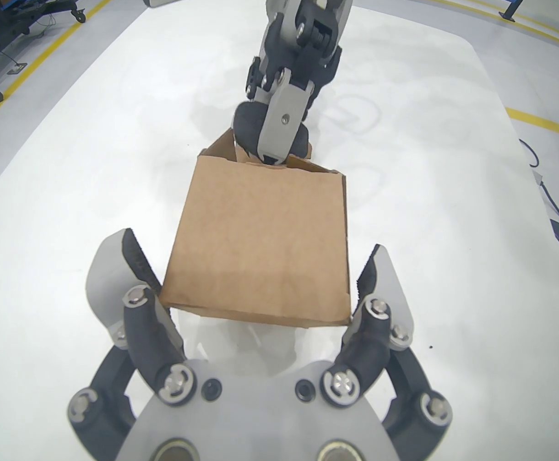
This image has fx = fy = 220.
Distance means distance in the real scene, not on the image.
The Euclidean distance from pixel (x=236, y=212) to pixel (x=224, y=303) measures 4 cm.
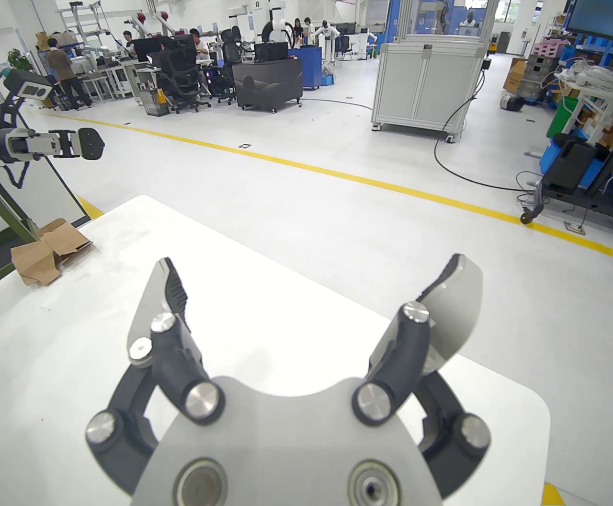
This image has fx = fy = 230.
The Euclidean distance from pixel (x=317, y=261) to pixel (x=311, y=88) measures 431 cm.
